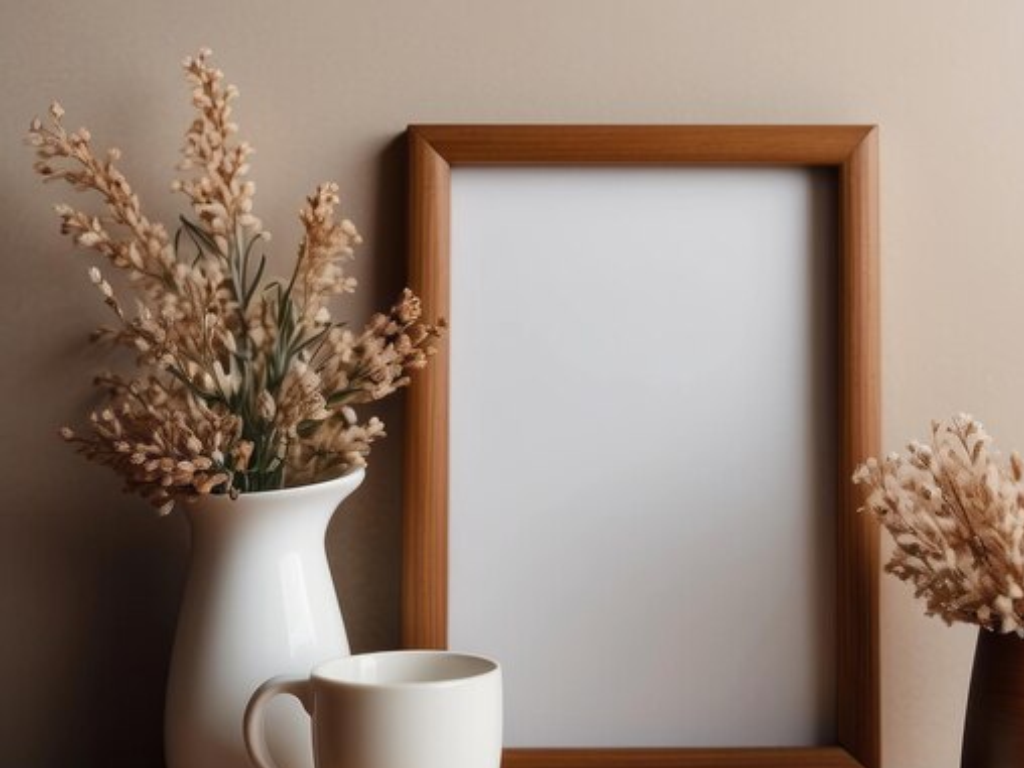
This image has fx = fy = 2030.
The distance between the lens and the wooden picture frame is 104.1 cm.
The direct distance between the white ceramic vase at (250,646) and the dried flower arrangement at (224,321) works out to 15.8 cm.
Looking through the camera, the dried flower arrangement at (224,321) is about 98.6 cm away.
